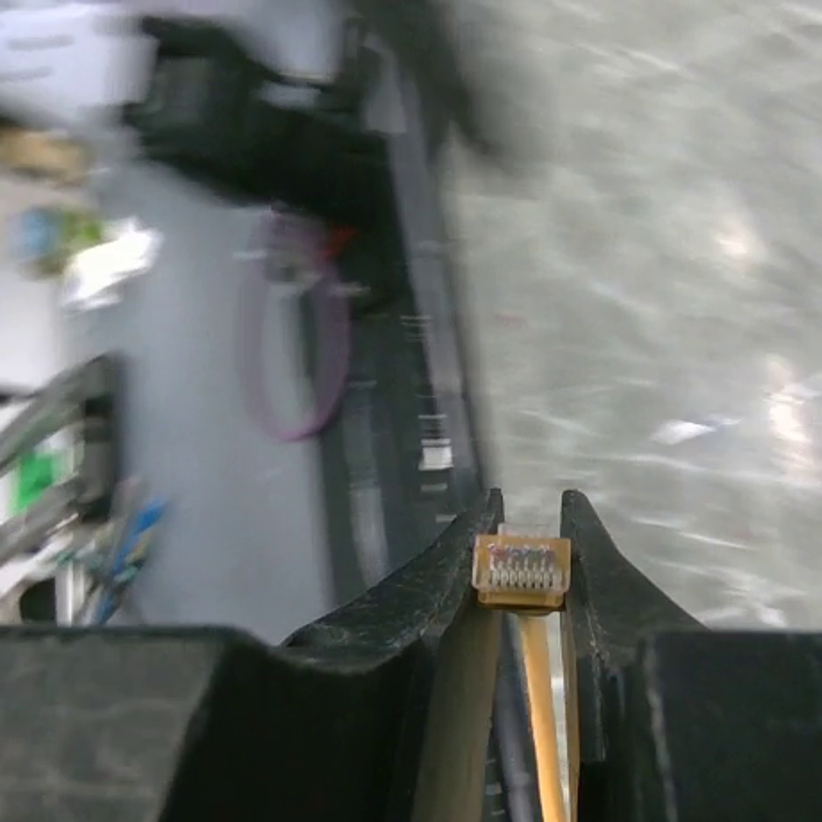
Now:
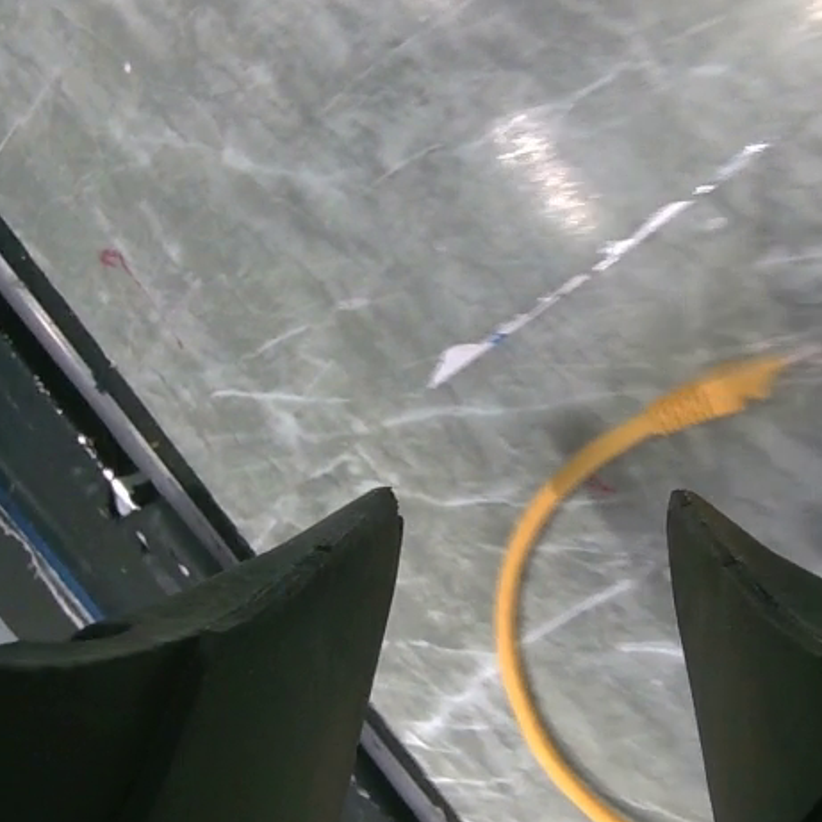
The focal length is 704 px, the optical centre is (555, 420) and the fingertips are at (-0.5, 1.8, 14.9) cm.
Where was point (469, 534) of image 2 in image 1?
[645, 544]
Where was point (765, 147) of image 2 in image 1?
out of view
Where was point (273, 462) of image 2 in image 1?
[540, 462]
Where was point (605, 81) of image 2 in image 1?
out of view
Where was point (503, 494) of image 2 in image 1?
[677, 523]
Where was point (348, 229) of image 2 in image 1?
[654, 341]
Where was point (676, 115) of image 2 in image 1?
out of view
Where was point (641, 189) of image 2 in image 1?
out of view
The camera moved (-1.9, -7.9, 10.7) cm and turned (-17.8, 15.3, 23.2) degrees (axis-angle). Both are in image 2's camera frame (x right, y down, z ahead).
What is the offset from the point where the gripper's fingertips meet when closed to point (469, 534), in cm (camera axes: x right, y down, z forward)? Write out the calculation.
Same point in image 1: (645, 544)
Lens distortion: small
Corrected for the turn = (645, 544) rotated by (17.8, -15.3, -23.2) degrees = (457, 321)
Parallax in y = 321 - 534 = -213 px
Pixels from centre = 321 - 420 = -99 px
Depth = (focal length · move down - pixels from centre · move ahead) / parallax = (704 · (-7.9) - (-99) · 10.7) / (-213) = (-5561.6 - (-1059.3)) / (-213) = -4502.3 / (-213) = 21.1 cm
Right of the camera = (x - centre x) · depth / focal length = (469 - 555) · 21.1 / 704 = -2.6 cm
Down from the camera = (y - centre y) · depth / focal length = (534 - 420) · 21.1 / 704 = 3.4 cm
Offset = (right, down, depth) - fingertips = (-2.6, 3.4, 21.1) - (-0.5, 1.8, 14.9) = (-2.1, 1.6, 6.2) cm
If I closed now, would that point be between the fingertips? no
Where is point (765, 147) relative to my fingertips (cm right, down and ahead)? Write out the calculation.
Same point in image 1: out of view, so can't triangulate
Estimated depth ≈ 15.3 cm
Right of the camera = (x - centre x) · depth / focal length = (765 - 555) · 15.3 / 704 = 4.6 cm
Down from the camera = (y - centre y) · depth / focal length = (147 - 420) · 15.3 / 704 = -5.9 cm
Offset = (right, down, depth) - fingertips = (4.6, -5.9, 15.3) - (-0.5, 1.8, 14.9) = (5.1, -7.7, 0.4) cm
If I closed now, would that point be between the fingertips? no
